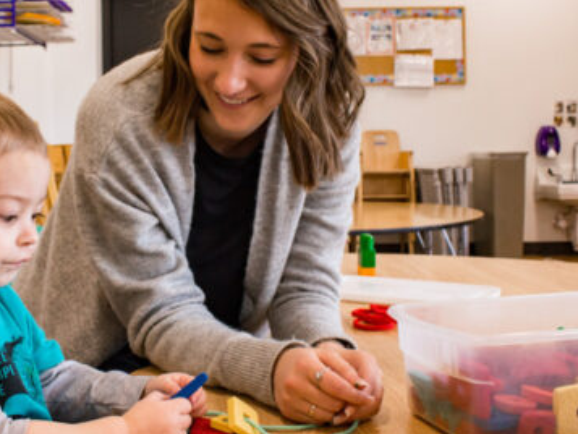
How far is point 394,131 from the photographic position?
18.3 ft

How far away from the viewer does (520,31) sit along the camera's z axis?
5.65m

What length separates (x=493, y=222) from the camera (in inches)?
212

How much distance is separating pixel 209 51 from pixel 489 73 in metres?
5.07

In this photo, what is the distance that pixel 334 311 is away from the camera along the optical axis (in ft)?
3.35

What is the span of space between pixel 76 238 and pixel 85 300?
0.09 metres

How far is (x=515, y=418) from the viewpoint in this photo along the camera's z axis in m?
0.62

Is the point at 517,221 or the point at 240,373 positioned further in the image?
the point at 517,221

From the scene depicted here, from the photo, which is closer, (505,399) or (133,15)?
(505,399)

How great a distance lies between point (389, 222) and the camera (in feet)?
8.96

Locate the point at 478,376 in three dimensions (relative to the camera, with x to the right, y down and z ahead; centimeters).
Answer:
(16, 14, 62)

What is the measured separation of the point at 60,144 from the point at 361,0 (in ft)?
8.54

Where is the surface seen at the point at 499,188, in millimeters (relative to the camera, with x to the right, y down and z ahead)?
(1573, -214, 5312)

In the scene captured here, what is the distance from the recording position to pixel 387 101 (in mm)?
5611

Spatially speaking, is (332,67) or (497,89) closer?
(332,67)

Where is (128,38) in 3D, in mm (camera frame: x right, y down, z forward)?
(-1297, -1447, 5530)

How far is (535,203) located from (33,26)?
4021 millimetres

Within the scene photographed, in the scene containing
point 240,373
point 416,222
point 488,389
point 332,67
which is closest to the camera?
point 488,389

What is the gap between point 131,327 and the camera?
0.94 metres

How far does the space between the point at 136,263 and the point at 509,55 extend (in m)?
5.27

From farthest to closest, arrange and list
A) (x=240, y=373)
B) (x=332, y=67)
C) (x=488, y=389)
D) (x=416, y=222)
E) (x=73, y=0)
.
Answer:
(x=73, y=0) > (x=416, y=222) > (x=332, y=67) > (x=240, y=373) > (x=488, y=389)

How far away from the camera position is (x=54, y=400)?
2.66ft

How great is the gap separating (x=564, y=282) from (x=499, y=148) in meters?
4.54
